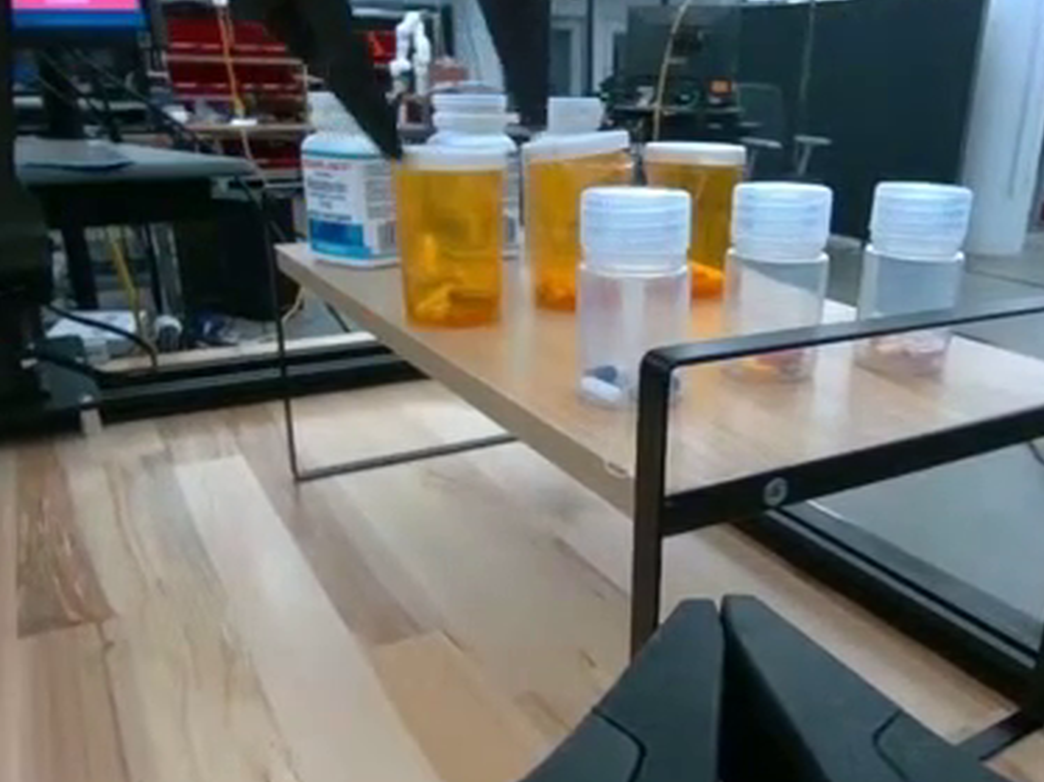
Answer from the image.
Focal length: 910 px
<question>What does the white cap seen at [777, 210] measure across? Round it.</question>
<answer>3 centimetres</answer>
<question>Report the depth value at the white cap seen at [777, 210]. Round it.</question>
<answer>29 centimetres</answer>
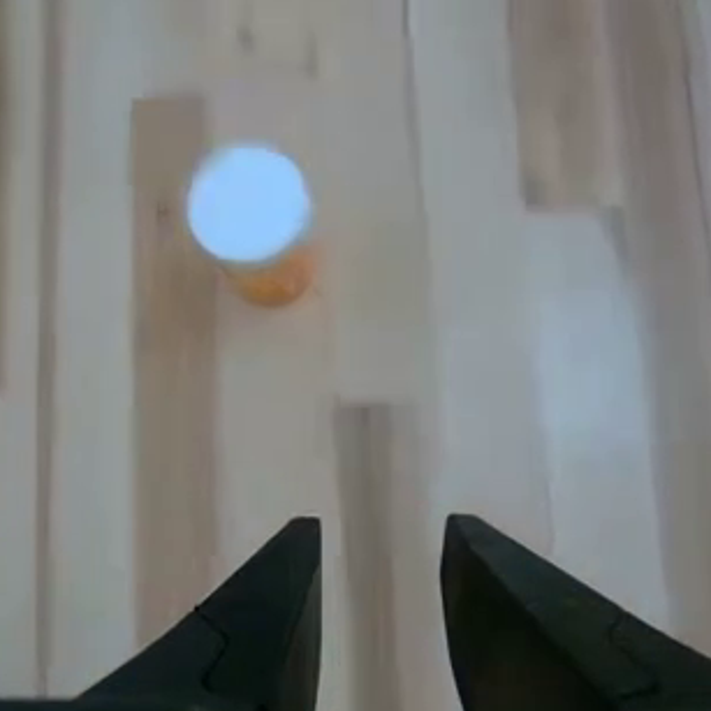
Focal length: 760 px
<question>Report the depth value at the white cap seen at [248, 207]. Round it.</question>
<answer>27 centimetres</answer>
